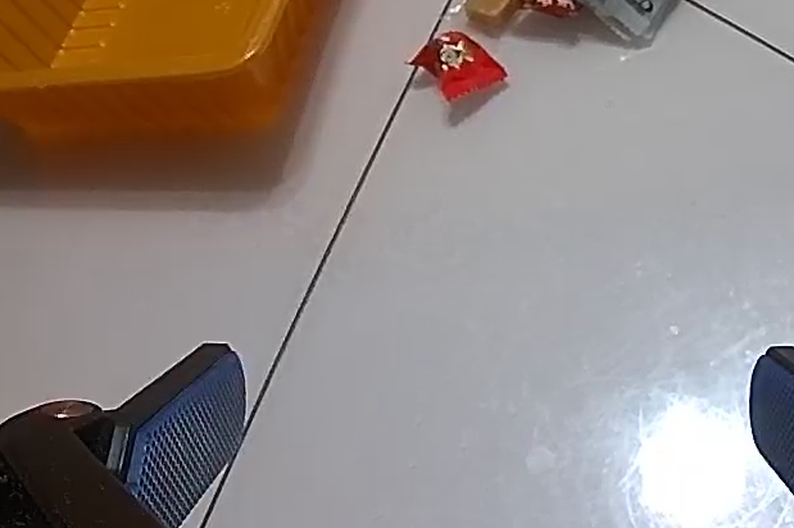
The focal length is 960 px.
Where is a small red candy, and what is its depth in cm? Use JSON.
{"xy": [461, 64], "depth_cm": 41.4}
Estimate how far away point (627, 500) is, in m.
0.296
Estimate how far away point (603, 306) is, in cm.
34.4
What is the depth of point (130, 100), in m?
0.417
